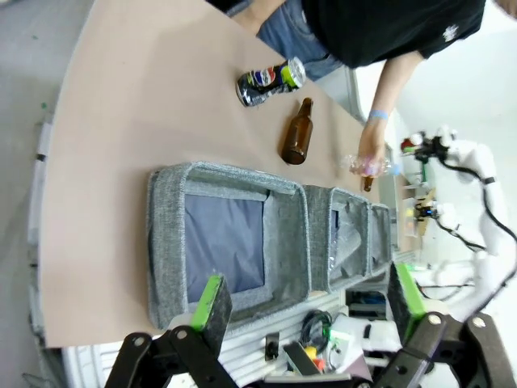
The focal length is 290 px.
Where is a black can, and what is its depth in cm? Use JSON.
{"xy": [268, 81], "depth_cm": 51.1}
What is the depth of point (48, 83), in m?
0.92
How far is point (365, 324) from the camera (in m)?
0.94
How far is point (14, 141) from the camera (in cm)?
81.7
